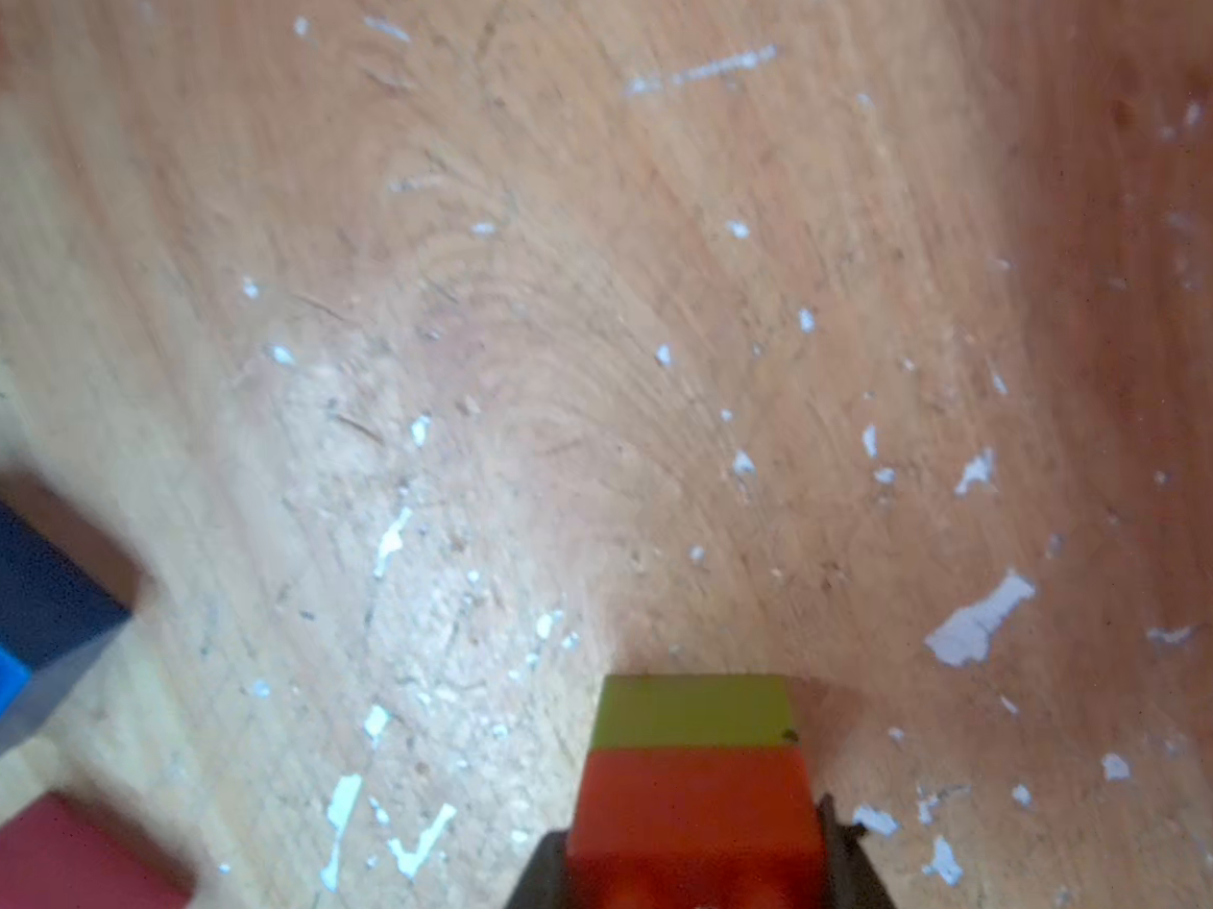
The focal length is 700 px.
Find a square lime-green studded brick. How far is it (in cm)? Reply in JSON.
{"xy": [659, 711], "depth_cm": 10.5}
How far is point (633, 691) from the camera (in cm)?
10.9
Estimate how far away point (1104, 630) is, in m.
0.114
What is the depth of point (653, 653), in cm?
11.4
